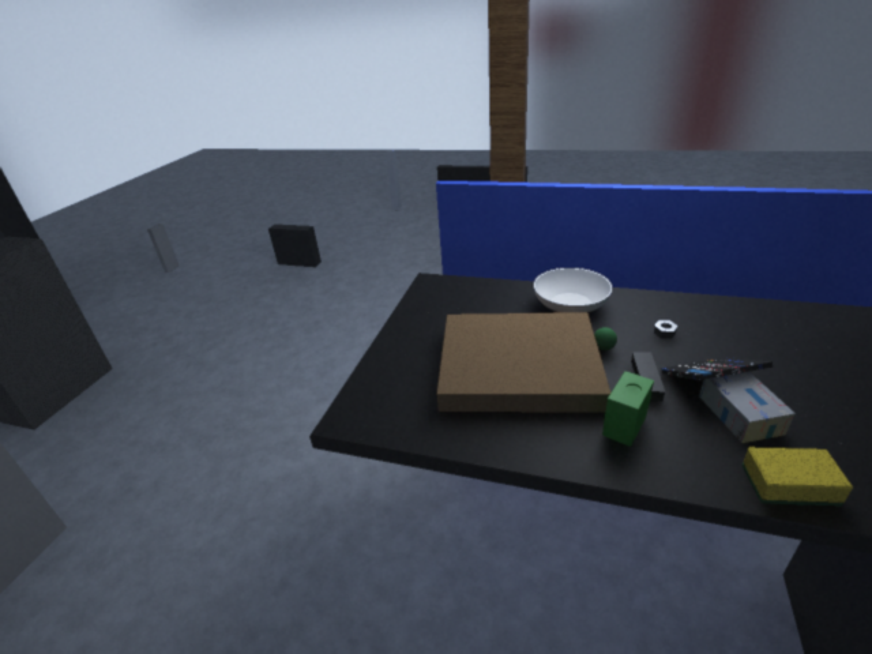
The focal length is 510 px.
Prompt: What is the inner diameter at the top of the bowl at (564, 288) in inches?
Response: 5.6

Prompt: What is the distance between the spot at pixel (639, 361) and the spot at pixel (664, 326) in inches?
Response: 5.4

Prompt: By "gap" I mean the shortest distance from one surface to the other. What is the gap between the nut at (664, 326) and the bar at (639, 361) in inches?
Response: 3.0

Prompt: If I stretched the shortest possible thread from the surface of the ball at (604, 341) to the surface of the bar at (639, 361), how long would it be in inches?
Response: 1.3

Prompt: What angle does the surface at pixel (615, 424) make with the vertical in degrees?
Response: 0

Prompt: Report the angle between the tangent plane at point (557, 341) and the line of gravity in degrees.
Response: 90

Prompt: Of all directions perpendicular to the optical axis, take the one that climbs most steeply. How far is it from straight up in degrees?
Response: 34

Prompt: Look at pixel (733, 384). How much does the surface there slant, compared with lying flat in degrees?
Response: 0

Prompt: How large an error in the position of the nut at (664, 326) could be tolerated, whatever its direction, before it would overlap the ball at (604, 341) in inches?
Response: 3.4

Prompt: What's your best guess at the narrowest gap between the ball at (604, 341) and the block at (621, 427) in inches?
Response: 5.1

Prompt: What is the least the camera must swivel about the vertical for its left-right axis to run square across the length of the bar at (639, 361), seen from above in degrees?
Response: 10

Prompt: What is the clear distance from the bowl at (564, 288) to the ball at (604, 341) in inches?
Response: 2.4

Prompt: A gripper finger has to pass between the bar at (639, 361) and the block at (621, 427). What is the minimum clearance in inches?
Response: 1.2

